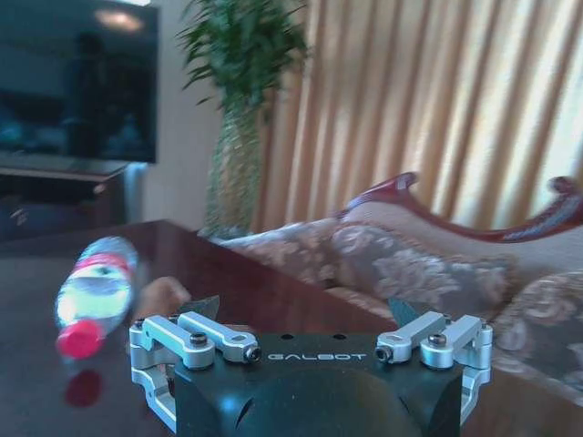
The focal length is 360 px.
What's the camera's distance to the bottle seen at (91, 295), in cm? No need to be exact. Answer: 38
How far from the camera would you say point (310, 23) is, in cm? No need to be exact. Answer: 242
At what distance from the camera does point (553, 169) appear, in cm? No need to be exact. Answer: 169
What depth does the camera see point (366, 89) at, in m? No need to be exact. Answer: 2.25
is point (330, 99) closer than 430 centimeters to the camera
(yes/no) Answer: yes
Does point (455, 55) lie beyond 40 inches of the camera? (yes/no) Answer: yes
